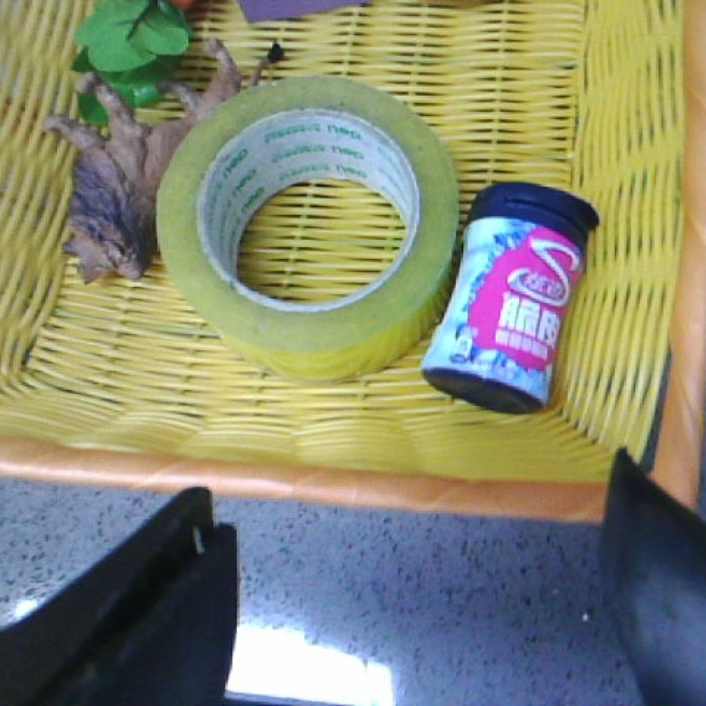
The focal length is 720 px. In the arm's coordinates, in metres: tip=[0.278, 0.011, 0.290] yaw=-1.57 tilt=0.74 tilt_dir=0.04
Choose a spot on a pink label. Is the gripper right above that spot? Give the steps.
Pink label: pixel (519, 305)
Where the gripper would land: (435, 586)
Offset right in the picture ≈ 0.034 m
Offset up in the picture ≈ 0.092 m
Picture right, in the arm's axes = (cos(yaw), sin(yaw)) = (cos(-1.57), sin(-1.57)) = (0.001, -1.000)
Picture up, in the arm's axes = (-sin(yaw), cos(yaw)) = (1.000, 0.001)
Move = offset right * picture right + offset up * picture up = 0.034 * (0.001, -1.000) + 0.092 * (1.000, 0.001) = (0.092, -0.034) m
New position = tip + move = (0.278, 0.011) + (0.092, -0.034) = (0.370, -0.023) m
Length of the move = sqrt(0.092^2 + (-0.034)^2) = 0.098 m
Lined up (within 0.02 m)? 0.098 >= 0.02, so no
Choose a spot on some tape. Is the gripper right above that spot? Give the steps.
Tape: pixel (294, 131)
Where the gripper would land: (435, 586)
Offset right in the picture ≈ -0.049 m
Offset up in the picture ≈ 0.170 m
Picture right, in the arm's axes = (cos(yaw), sin(yaw)) = (cos(-1.57), sin(-1.57)) = (0.001, -1.000)
Picture up, in the arm's axes = (-sin(yaw), cos(yaw)) = (1.000, 0.001)
Move = offset right * picture right + offset up * picture up = -0.049 * (0.001, -1.000) + 0.170 * (1.000, 0.001) = (0.170, 0.049) m
New position = tip + move = (0.278, 0.011) + (0.170, 0.049) = (0.448, 0.060) m
Length of the move = sqrt(0.170^2 + 0.049^2) = 0.177 m
Lined up (within 0.02 m)? 0.177 >= 0.02, so no
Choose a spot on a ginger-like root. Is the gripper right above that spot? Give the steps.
Ginger-like root: pixel (118, 168)
Where the gripper would land: (435, 586)
Offset right in the picture ≈ -0.120 m
Offset up in the picture ≈ 0.157 m
Picture right, in the arm's axes = (cos(yaw), sin(yaw)) = (cos(-1.57), sin(-1.57)) = (0.001, -1.000)
Picture up, in the arm's axes = (-sin(yaw), cos(yaw)) = (1.000, 0.001)
Move = offset right * picture right + offset up * picture up = -0.120 * (0.001, -1.000) + 0.157 * (1.000, 0.001) = (0.157, 0.120) m
New position = tip + move = (0.278, 0.011) + (0.157, 0.120) = (0.435, 0.131) m
Length of the move = sqrt(0.157^2 + 0.120^2) = 0.198 m
Lined up (within 0.02 m)? 0.198 >= 0.02, so no
